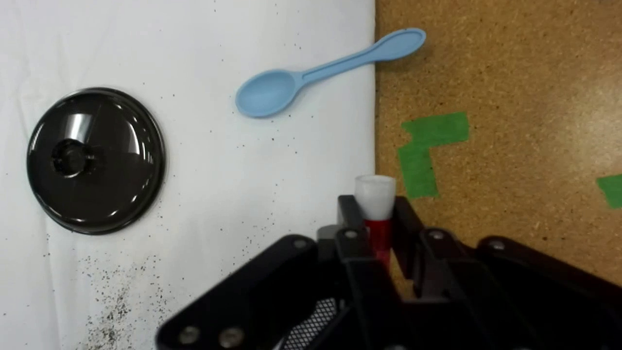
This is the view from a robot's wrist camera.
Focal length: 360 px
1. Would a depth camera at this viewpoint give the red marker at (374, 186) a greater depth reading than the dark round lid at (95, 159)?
no
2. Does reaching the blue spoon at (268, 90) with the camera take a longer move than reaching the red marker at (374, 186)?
yes
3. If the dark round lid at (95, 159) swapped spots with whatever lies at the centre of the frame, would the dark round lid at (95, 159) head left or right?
right
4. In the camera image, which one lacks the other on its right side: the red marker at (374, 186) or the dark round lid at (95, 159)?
the red marker
